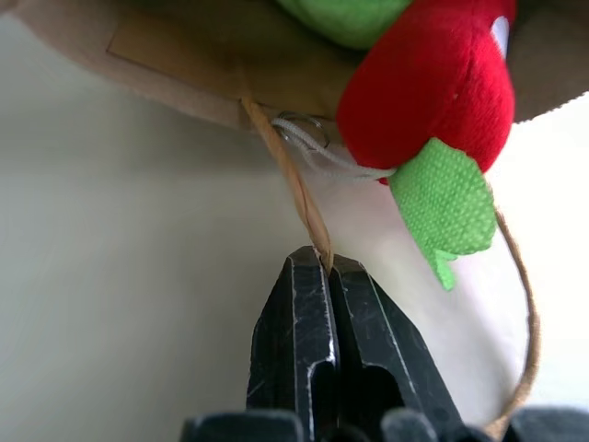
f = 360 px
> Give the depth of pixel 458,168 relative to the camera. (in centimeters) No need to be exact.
About 7 cm
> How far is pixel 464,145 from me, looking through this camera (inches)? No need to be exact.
About 3 in
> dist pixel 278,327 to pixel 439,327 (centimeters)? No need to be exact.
About 6 cm
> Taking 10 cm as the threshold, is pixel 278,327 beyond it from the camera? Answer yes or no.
No
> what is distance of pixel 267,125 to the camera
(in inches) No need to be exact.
About 4 in
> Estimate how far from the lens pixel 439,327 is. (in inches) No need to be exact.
About 4 in
